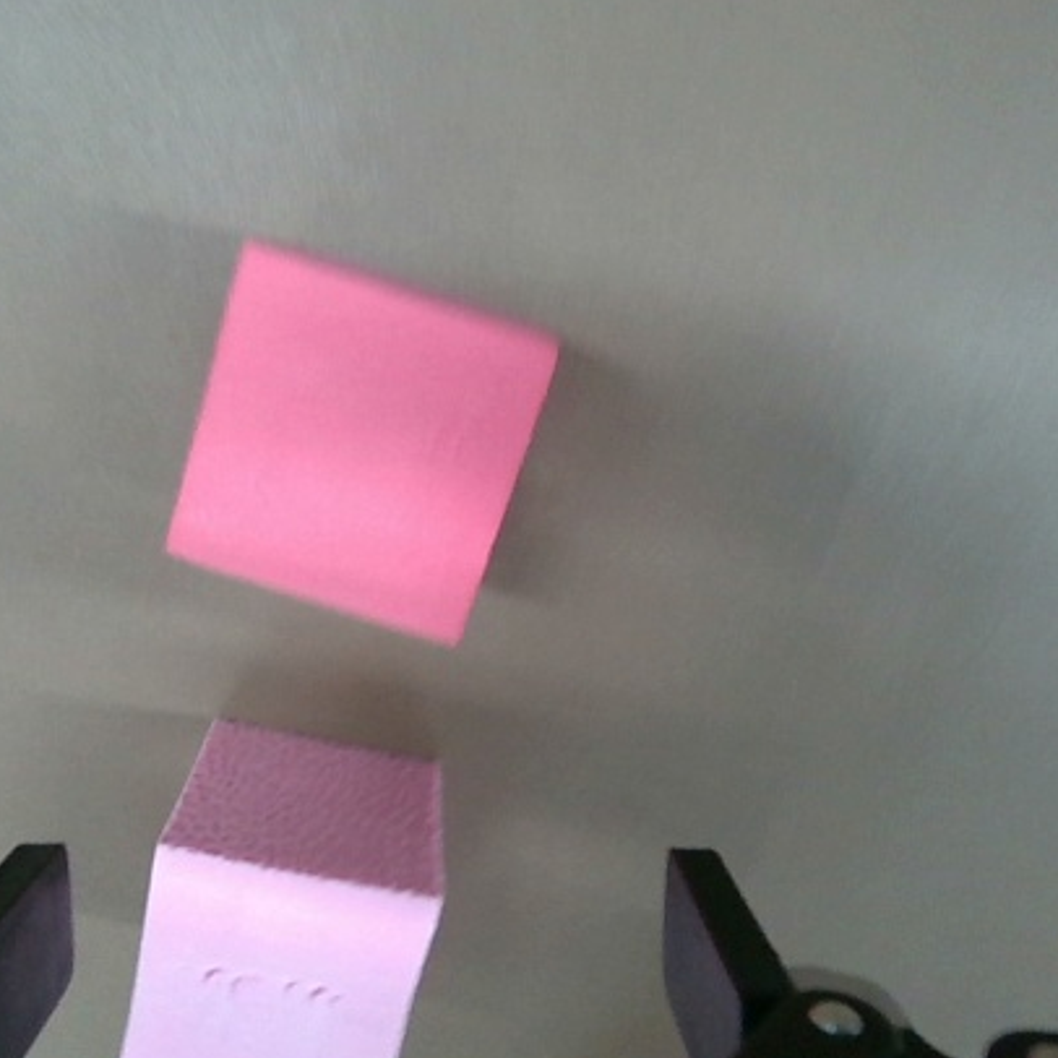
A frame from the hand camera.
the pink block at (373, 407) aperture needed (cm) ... 5.8
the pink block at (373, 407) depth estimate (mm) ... 184
